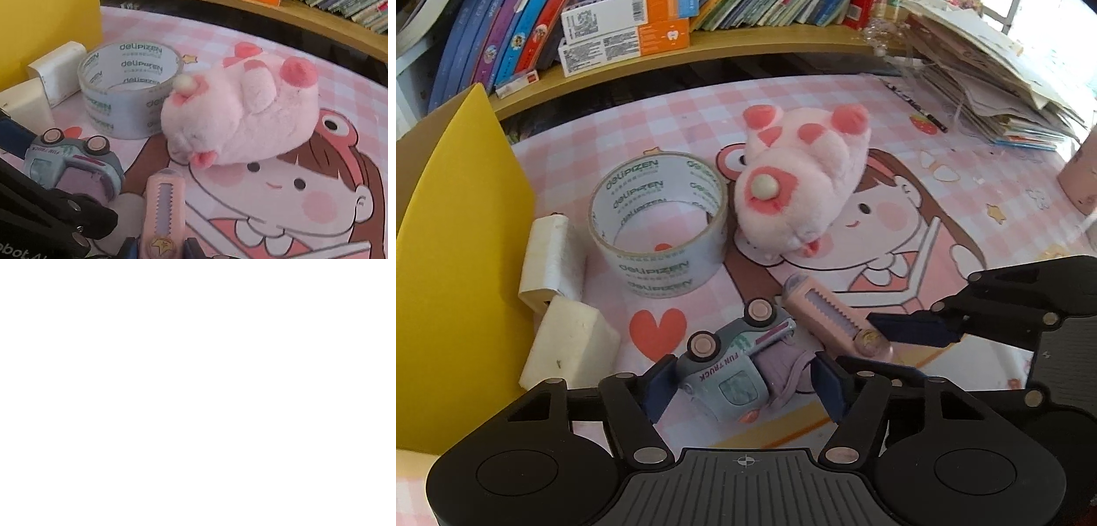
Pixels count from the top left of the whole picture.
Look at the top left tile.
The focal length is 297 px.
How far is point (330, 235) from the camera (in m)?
0.172
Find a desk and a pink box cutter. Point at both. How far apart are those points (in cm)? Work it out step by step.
Desk: at (367, 156), depth ≈ 21.5 cm
Pink box cutter: at (165, 228), depth ≈ 15.2 cm
Difference in the image plane ≈ 18.8 cm
Depth difference = 21.5 − 15.2 = 6.3 cm
Total distance = √(difference in the image plane² + depth difference²) = √(18.8² + 6.3²) = 19.8 cm
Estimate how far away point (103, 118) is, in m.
0.215
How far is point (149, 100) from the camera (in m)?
0.201
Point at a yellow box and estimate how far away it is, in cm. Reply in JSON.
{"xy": [10, 13], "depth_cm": 19.9}
